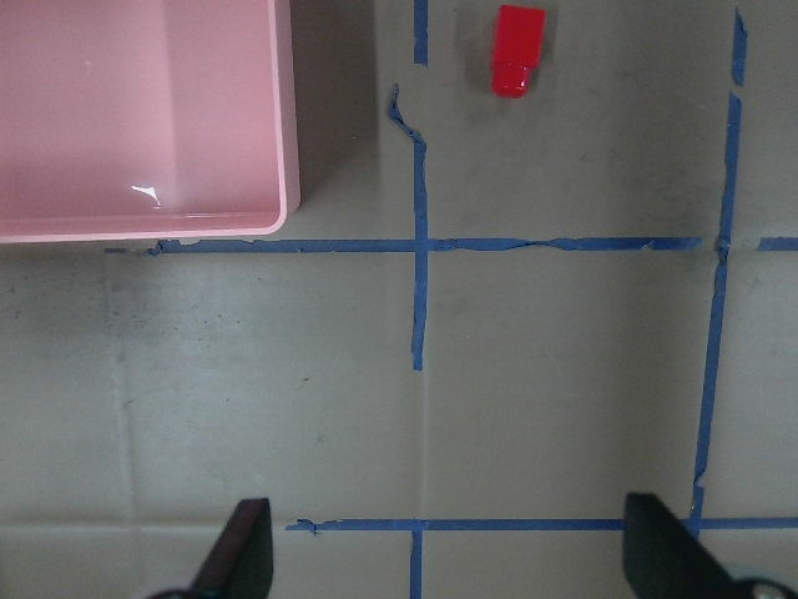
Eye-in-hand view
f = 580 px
axial distance tip to the red block: 26.4 centimeters.
TCP lateral offset to the red block: Right: 6.7 centimeters.
EE-frame vertical error the red block: Up: 20.3 centimeters.
